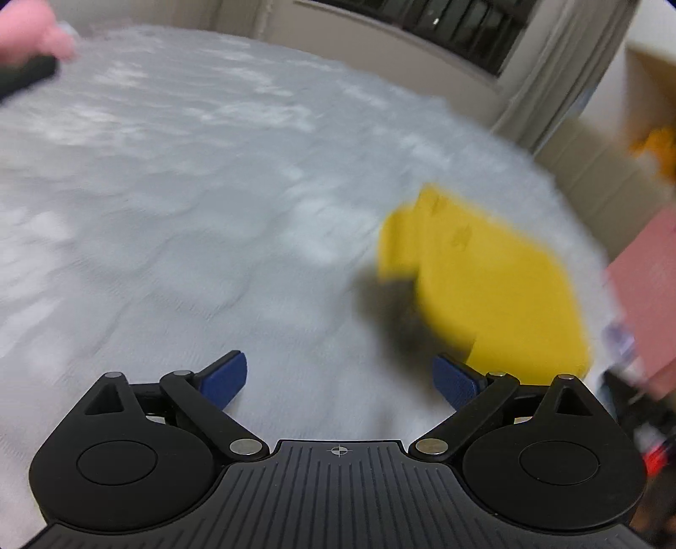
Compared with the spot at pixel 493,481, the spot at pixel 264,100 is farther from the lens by 43.0 centimetres.
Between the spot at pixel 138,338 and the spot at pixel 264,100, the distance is 46.7 centimetres.
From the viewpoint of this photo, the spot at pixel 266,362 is 18.6 centimetres away.
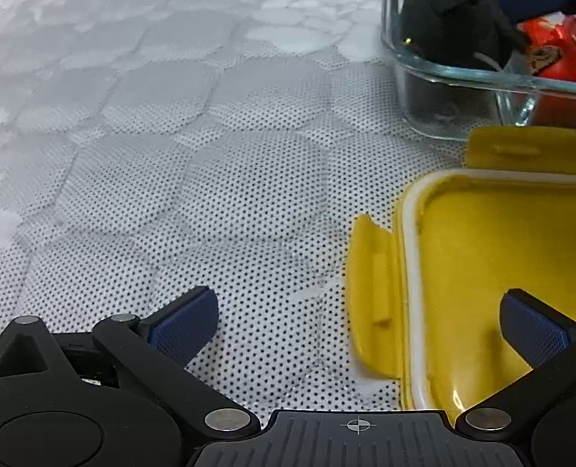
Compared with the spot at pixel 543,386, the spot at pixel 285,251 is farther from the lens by 12.9 centimetres.
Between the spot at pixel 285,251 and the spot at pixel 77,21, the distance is 30.6 centimetres.
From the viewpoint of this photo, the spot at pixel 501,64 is 20.8 centimetres away.
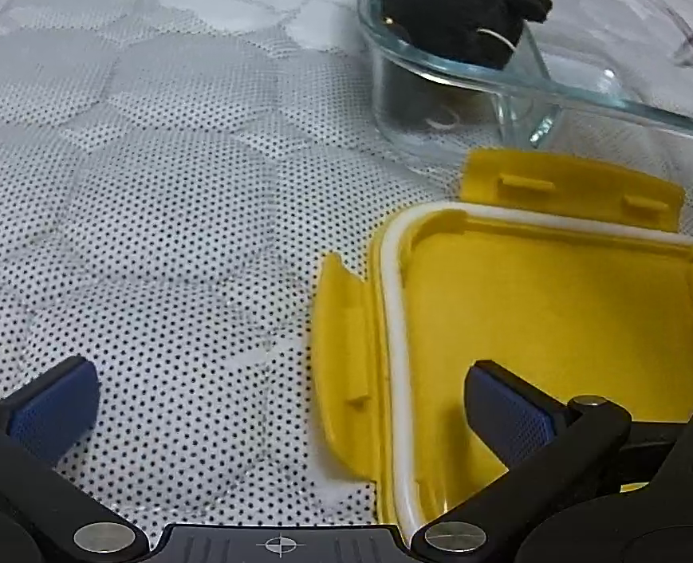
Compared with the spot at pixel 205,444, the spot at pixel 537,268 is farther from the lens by 6.1 centimetres.
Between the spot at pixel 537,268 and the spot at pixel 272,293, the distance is 9.9 centimetres.
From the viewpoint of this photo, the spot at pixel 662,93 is 33.3 centimetres away.
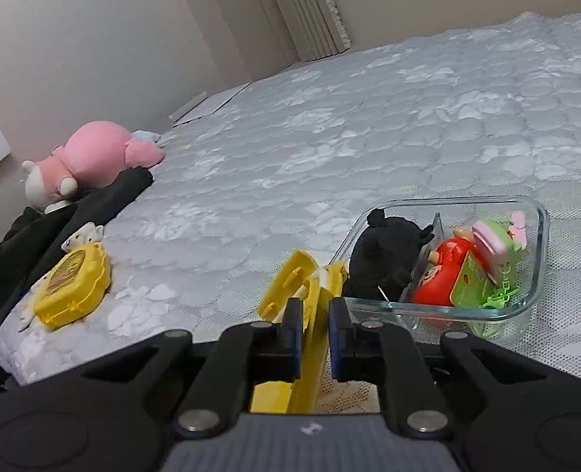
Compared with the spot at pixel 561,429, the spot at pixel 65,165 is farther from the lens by 101.7 centimetres.
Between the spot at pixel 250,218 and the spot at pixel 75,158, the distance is 78.4 centimetres.
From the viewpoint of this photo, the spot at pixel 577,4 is 128.4 centimetres away.
